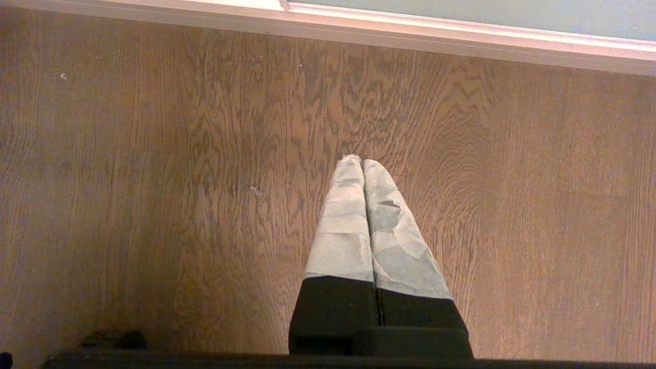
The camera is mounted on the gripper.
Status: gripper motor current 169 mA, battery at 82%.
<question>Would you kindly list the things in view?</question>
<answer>A black gripper with pale tape on its fingers, a brown wood-grain floor, a light baseboard and part of a wall are in view.</answer>
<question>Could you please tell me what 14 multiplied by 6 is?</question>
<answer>84</answer>
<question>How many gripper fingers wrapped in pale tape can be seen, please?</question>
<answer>Two</answer>
<question>How far into the scene is the spot at pixel [455, 249], counting from the camera? Give it in centimetres. No need to be exact. Digits only.</question>
<answer>57</answer>
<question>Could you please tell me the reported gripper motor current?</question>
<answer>169 mA</answer>
<question>distance camera the spot at pixel [342, 129]
Give it in centimetres. No need to be exact. Digits only.</question>
<answer>56</answer>
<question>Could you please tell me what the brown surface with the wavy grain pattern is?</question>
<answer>A wooden floor</answer>
